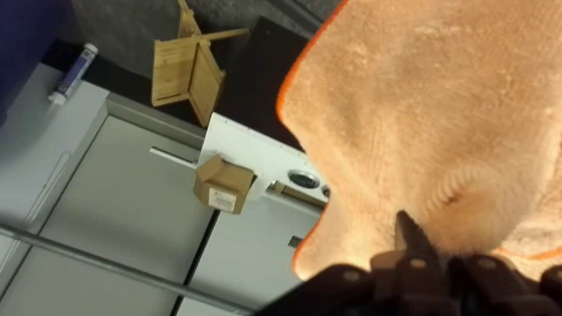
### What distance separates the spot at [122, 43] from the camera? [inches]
92.9 in.

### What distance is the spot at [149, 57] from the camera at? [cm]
238.8 cm.

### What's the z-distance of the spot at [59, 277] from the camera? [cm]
231.0 cm.

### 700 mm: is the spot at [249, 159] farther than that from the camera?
Yes.

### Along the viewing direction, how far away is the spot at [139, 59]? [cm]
242.7 cm.

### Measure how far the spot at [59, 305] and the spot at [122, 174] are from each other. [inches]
26.2 in.

